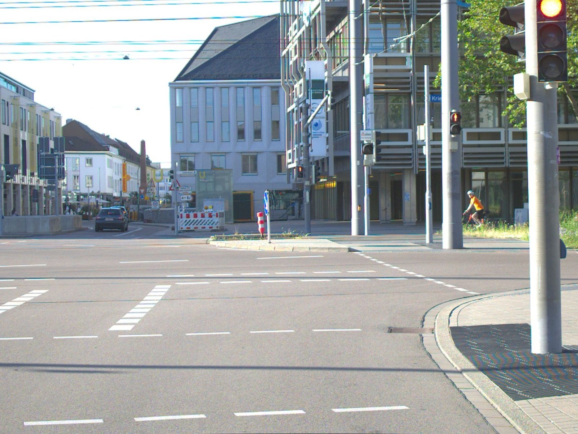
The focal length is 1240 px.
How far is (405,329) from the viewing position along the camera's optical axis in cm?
1374

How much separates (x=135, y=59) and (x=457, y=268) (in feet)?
54.3

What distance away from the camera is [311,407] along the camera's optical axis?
28.8 feet

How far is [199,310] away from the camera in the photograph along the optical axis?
15.9m

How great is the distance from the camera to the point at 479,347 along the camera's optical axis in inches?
479

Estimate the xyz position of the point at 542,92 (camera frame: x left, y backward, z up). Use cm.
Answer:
(-1270, -6204, 621)

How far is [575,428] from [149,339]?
585 cm

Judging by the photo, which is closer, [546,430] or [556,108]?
[546,430]

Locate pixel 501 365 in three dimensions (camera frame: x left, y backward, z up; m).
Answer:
(-1.88, -10.95, -1.30)

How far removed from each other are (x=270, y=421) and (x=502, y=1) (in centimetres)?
5080

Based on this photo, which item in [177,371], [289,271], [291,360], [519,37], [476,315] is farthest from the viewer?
[519,37]

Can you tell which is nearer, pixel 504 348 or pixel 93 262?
pixel 504 348

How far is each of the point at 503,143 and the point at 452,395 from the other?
194ft

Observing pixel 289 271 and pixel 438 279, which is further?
pixel 289 271

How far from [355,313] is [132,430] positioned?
305 inches

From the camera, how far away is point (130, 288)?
1982cm

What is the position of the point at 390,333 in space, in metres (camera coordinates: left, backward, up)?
(-1.09, -13.34, -1.25)

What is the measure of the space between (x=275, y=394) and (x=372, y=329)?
441 centimetres

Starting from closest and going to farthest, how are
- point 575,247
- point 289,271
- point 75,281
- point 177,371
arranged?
point 177,371 → point 75,281 → point 289,271 → point 575,247

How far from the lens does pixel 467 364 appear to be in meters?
11.1

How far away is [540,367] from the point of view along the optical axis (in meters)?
10.7

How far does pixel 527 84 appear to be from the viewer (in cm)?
6614

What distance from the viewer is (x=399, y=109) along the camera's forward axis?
219 feet
